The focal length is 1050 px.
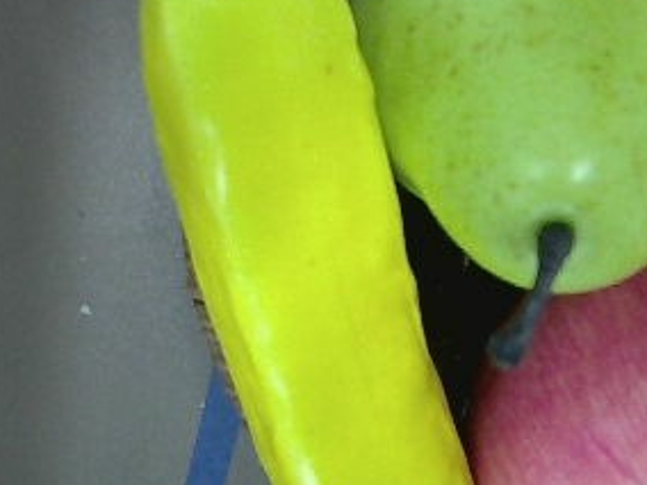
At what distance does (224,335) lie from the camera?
17.6 centimetres

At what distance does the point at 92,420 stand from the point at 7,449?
0.97 inches

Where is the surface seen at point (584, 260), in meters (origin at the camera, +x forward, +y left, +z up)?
(0.148, -0.036, -0.002)

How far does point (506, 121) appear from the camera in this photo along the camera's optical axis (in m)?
0.145

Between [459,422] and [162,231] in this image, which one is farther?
[162,231]

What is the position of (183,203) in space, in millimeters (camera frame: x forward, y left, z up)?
(165, 22, 6)

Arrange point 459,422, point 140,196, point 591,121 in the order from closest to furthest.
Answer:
1. point 591,121
2. point 459,422
3. point 140,196

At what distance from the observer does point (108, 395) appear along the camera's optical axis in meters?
0.267

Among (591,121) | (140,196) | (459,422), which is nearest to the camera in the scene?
(591,121)

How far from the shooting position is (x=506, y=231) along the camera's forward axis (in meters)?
0.148

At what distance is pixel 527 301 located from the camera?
0.451 ft

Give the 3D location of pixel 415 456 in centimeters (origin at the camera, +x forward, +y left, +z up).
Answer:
(18.3, -1.5, -3.6)

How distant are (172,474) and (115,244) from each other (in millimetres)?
67

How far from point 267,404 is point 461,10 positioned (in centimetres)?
7.1

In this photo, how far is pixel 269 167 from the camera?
15.5cm

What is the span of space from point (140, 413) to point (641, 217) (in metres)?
0.161

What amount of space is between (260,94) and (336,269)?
0.105 ft

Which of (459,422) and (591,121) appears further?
(459,422)

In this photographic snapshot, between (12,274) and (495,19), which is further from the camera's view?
(12,274)

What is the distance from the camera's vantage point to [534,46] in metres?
0.147

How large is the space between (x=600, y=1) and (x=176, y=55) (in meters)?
0.061

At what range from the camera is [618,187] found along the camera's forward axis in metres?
0.142

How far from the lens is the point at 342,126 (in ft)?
0.514
